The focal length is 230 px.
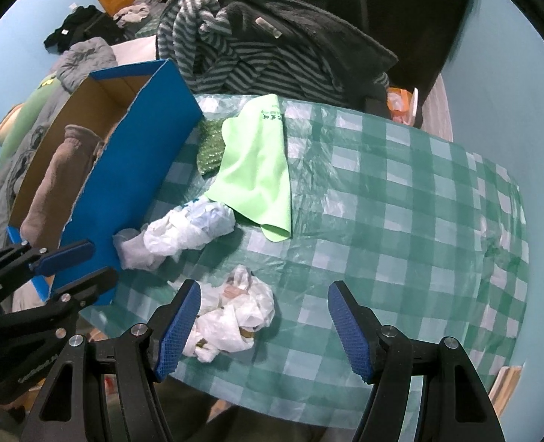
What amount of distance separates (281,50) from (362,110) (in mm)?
210

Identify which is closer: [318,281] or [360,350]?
[360,350]

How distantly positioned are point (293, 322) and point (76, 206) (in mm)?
242

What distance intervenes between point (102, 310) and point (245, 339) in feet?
0.725

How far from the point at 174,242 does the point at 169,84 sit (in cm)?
18.3

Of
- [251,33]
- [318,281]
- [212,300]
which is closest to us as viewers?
[212,300]

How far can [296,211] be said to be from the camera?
0.250 metres

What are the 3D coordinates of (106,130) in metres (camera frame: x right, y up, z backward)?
(-0.312, 0.174, -0.332)

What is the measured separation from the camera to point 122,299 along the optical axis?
0.243 meters

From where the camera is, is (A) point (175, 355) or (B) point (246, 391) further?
(B) point (246, 391)

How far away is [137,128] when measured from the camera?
20.2 centimetres

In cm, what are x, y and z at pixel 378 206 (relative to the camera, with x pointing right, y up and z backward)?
(11.9, 1.6, -24.0)

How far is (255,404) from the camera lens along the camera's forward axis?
0.194 meters

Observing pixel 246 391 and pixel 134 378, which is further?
pixel 246 391

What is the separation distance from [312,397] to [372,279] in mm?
143

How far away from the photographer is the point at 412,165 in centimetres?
24.9

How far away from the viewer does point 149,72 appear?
226mm

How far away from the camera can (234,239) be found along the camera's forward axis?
0.249 metres

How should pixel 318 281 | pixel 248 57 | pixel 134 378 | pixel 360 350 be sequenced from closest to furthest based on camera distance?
pixel 134 378
pixel 360 350
pixel 318 281
pixel 248 57

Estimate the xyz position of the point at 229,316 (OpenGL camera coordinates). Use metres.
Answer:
(-0.037, -0.084, -0.189)

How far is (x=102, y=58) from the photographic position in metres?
0.764

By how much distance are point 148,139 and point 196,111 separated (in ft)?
0.308

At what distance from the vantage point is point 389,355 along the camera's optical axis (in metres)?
0.061
